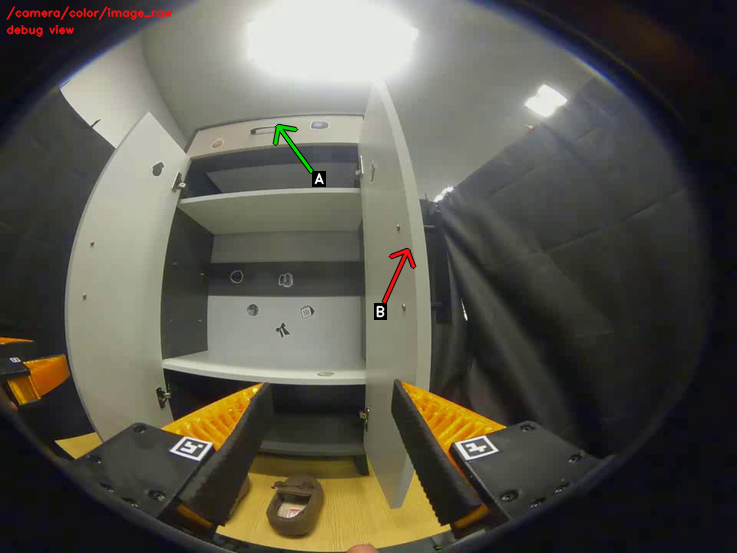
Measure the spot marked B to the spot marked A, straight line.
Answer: 57.7 centimetres
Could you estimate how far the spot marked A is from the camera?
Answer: 50.9 centimetres
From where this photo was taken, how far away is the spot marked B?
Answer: 22.7 centimetres
